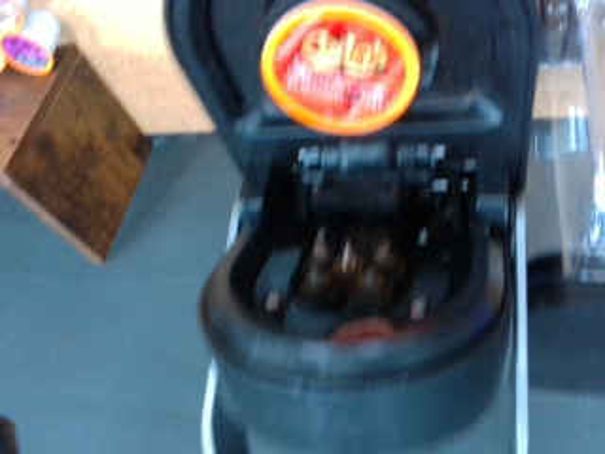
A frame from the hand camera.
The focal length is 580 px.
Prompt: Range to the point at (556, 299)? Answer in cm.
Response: 24.8 centimeters

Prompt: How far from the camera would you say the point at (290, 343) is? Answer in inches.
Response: 6.4 inches

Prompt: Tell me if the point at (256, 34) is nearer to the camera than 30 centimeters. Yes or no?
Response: yes

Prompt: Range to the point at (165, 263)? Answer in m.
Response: 0.583 meters

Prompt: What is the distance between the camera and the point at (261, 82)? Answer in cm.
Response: 21.6 centimeters

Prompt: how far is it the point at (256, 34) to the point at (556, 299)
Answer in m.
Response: 0.165 meters

